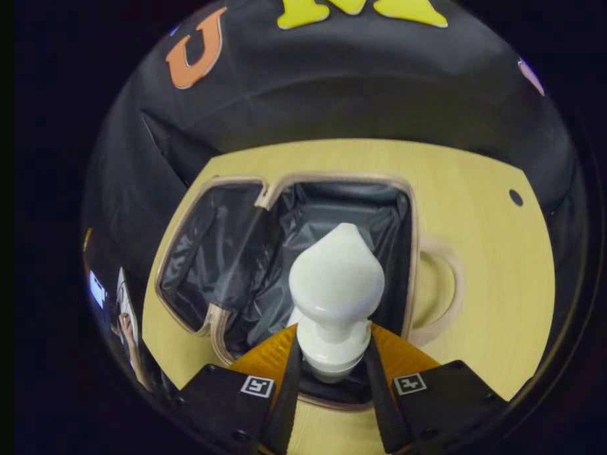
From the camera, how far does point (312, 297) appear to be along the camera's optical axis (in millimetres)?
73

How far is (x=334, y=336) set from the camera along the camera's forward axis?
0.294 feet

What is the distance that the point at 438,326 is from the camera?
0.217 metres

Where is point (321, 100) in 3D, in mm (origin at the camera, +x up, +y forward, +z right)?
(377, 473, 34)

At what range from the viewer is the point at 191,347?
0.298 metres

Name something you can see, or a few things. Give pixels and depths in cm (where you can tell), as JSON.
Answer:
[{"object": "table", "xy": [483, 207], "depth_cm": 29.6}, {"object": "suitcase", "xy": [338, 177]}, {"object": "white pump bottle", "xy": [336, 286], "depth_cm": 7.4}]

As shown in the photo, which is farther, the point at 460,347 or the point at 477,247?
the point at 477,247

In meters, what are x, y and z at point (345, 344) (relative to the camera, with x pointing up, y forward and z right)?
(-0.068, 0.095, 0.020)

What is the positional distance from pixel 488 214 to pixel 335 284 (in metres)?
0.384

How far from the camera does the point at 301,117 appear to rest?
0.531 meters

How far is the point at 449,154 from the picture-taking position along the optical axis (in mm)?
390

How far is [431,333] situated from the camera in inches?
8.49

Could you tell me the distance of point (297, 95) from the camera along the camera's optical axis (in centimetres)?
46.0

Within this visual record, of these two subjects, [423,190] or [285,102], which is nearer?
[423,190]

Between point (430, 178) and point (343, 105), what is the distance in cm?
31.3

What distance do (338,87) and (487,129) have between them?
41.6 centimetres

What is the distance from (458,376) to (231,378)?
92mm

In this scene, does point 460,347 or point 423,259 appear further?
point 423,259
